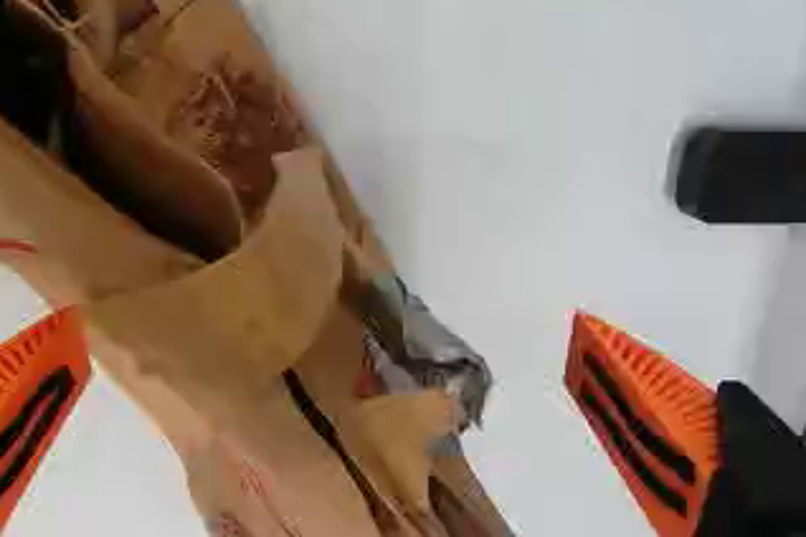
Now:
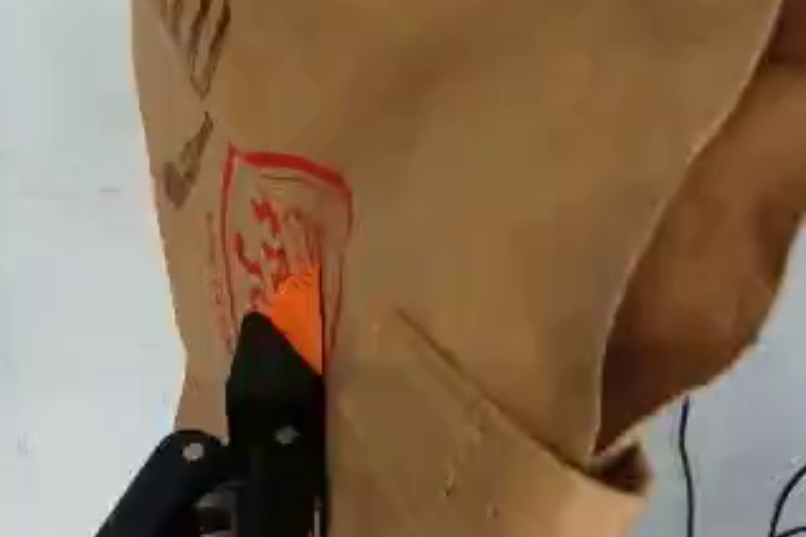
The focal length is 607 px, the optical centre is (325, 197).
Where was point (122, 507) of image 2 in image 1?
on the gripper
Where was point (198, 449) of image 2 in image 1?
on the gripper
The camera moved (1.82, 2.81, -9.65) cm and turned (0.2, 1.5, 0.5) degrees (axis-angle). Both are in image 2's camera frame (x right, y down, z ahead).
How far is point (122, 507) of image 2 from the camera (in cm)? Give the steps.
Match in image 1: it moves with the camera, so can't triangulate
Estimated depth ≈ 11.3 cm
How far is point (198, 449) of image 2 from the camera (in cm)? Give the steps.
Match in image 1: it moves with the camera, so can't triangulate
Estimated depth ≈ 12.6 cm
